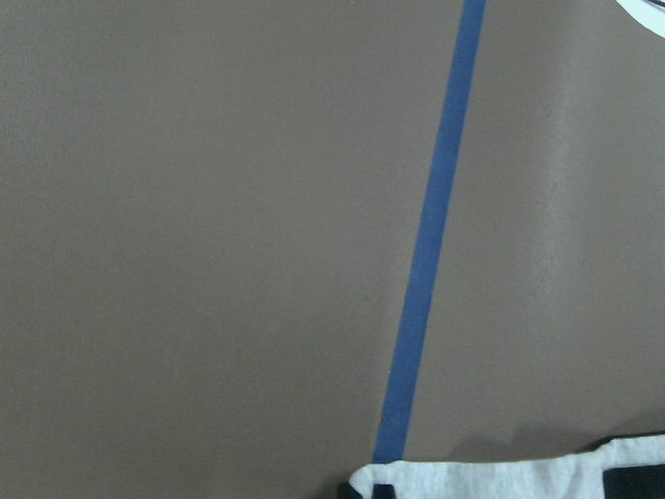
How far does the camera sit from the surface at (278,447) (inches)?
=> 6.2 inches
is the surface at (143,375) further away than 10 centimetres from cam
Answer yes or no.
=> Yes
